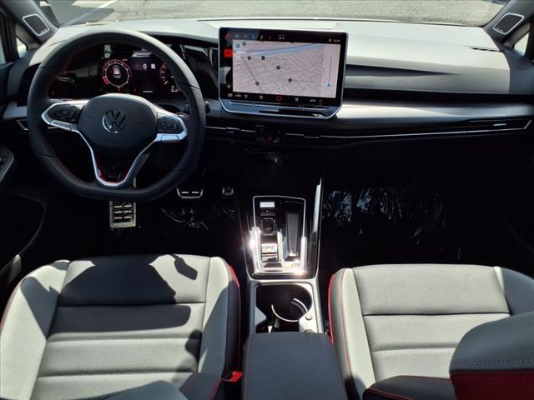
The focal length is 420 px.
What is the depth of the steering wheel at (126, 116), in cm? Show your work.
Edge pixels: (26, 115), (205, 115)
True span ≈ 38.5 cm
Span in the image = 205 - 26 = 179 px
Distance from the camera = focal length * true span / span in the image = 420 * 38.5 / 179 = 90.3 cm
